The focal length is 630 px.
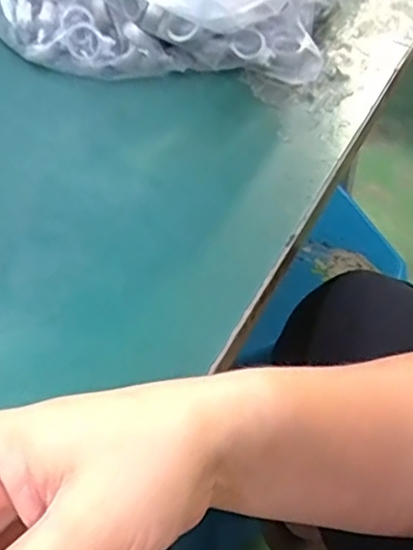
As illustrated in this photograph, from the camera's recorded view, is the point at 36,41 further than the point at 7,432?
Yes

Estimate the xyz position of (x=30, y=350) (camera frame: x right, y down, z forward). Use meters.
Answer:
(-0.084, 0.037, 0.307)

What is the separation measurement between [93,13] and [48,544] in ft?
1.25

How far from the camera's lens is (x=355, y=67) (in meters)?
0.45

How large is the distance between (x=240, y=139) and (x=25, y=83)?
0.524 ft

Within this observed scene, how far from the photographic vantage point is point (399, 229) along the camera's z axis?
4.412 feet

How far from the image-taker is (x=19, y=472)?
0.18 meters

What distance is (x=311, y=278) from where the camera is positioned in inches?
25.27

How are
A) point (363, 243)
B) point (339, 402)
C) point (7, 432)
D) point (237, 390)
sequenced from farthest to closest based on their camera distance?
point (363, 243) → point (339, 402) → point (237, 390) → point (7, 432)

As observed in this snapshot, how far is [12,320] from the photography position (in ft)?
1.05

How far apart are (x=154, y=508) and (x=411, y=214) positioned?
4.265ft

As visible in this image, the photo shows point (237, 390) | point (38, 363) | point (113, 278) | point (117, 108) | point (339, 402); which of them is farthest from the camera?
point (117, 108)

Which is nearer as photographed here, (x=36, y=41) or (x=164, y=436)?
(x=164, y=436)

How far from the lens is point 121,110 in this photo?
1.432ft

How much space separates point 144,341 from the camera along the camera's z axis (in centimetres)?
31.4

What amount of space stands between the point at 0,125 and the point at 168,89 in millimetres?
114

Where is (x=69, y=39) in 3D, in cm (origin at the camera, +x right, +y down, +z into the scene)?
(-9.4, -16.3, 45.5)

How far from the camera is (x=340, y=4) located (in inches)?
20.04

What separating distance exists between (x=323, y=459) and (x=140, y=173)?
220 mm

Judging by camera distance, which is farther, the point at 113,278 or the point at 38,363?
the point at 113,278

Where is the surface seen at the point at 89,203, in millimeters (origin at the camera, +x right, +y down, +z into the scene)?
(-67, -41, 373)

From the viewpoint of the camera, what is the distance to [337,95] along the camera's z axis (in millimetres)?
435

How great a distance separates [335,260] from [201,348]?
39.5cm
